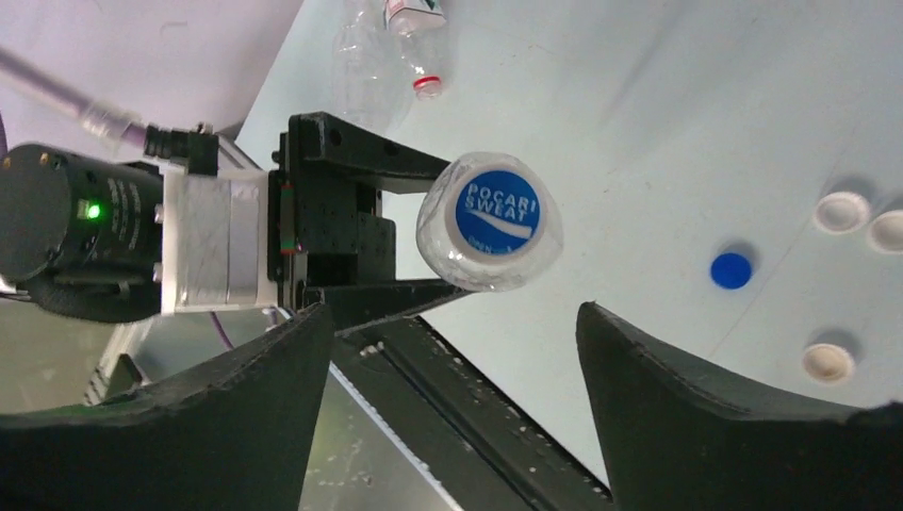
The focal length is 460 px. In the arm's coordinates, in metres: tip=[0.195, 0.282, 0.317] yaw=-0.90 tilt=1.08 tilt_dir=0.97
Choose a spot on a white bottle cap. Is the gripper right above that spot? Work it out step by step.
White bottle cap: pixel (841, 213)
Spot straight below the gripper: (624, 310)
Offset right in the image ≈ 0.161 m
Offset up in the image ≈ 0.069 m
Image right, in the arm's axes = (cos(yaw), sin(yaw)) = (cos(-0.90), sin(-0.90)) = (0.622, -0.783)
Image up, in the arm's axes = (-sin(yaw), cos(yaw)) = (0.783, 0.622)
Move = offset right * image right + offset up * image up = 0.161 * (0.622, -0.783) + 0.069 * (0.783, 0.622) = (0.154, -0.083) m
Target = tip + move = (0.195, 0.282) + (0.154, -0.083) = (0.349, 0.199) m
Length of the move = sqrt(0.154^2 + (-0.083)^2) = 0.175 m
Lined up (within 0.02 m)? 0.175 >= 0.02, so no
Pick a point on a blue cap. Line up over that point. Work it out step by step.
Blue cap: pixel (732, 266)
Spot straight below the gripper: (624, 310)
Offset right in the image ≈ 0.087 m
Offset up in the image ≈ 0.033 m
Image right, in the arm's axes = (cos(yaw), sin(yaw)) = (cos(-0.90), sin(-0.90)) = (0.622, -0.783)
Image up, in the arm's axes = (-sin(yaw), cos(yaw)) = (0.783, 0.622)
Move = offset right * image right + offset up * image up = 0.087 * (0.622, -0.783) + 0.033 * (0.783, 0.622) = (0.080, -0.048) m
Target = tip + move = (0.195, 0.282) + (0.080, -0.048) = (0.275, 0.234) m
Length of the move = sqrt(0.080^2 + (-0.048)^2) = 0.093 m
Lined up before the move (within 0.02 m)? 0.093 >= 0.02, so no
